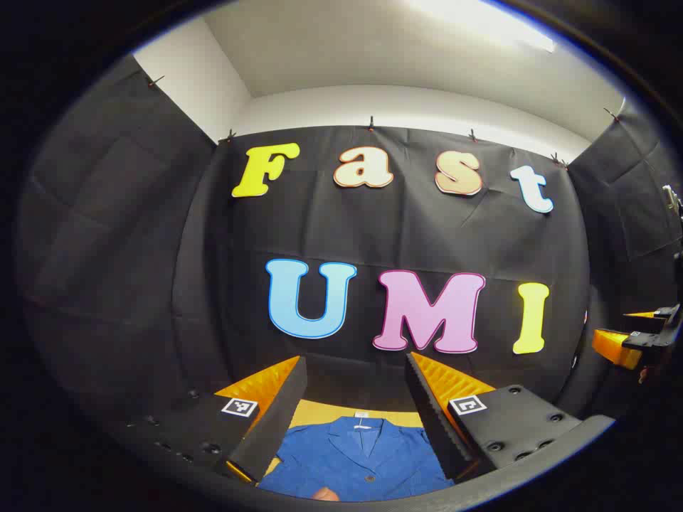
How far is pixel (335, 405) from where the picture was taken? Roughly is fine. Answer: 68 cm
Depth-wise, which is further back, pixel (481, 139) or pixel (400, 414)? Answer: pixel (481, 139)
If you measured from the camera, would pixel (516, 205) or pixel (261, 170) be closer? Answer: pixel (516, 205)
Could you tell me how far apart pixel (334, 225) and pixel (159, 226) really are? Roughly is fine. Answer: 76 cm
What distance separates pixel (334, 225) from the camera? Roughly is fine. Answer: 78 cm
Determine the distance from pixel (400, 414) to pixel (481, 139). Roughly is fine. Answer: 129 cm
